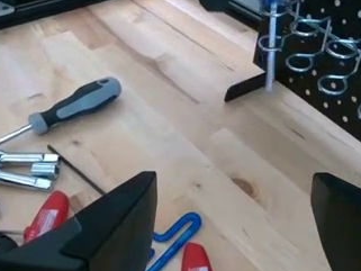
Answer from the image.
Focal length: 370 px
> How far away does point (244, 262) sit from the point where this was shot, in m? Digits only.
0.286
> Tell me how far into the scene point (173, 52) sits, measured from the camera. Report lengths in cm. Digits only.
49.9
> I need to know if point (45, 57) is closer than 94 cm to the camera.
yes
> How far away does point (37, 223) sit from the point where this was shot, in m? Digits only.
0.294
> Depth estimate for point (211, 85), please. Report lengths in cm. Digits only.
44.9
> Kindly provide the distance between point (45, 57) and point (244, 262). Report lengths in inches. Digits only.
14.3
